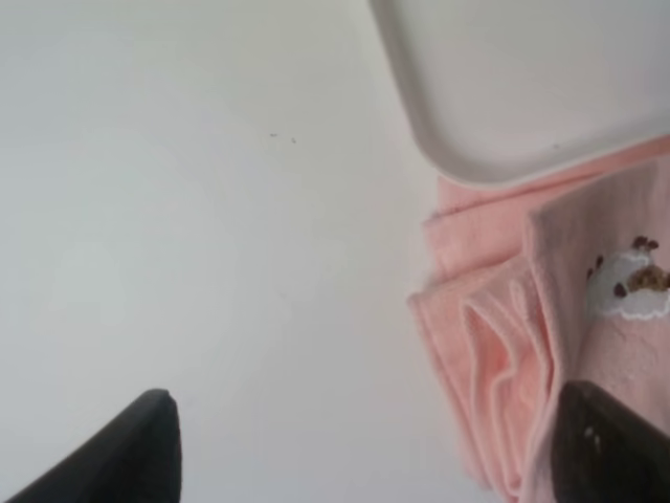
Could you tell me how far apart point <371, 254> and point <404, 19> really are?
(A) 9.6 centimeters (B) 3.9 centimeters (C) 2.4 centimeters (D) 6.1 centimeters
(A) 9.6 centimeters
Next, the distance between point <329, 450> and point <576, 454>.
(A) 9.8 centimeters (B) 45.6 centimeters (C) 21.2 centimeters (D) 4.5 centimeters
(C) 21.2 centimeters
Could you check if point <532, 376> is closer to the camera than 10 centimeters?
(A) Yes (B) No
(B) No
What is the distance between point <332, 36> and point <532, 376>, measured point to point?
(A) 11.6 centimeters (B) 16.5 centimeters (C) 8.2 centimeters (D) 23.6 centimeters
(B) 16.5 centimeters
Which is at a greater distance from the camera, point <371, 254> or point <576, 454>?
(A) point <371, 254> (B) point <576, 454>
(A) point <371, 254>
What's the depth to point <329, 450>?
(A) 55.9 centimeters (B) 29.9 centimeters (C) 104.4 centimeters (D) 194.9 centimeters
(B) 29.9 centimeters
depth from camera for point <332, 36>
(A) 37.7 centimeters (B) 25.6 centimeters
(B) 25.6 centimeters
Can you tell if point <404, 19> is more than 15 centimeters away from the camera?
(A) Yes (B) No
(A) Yes
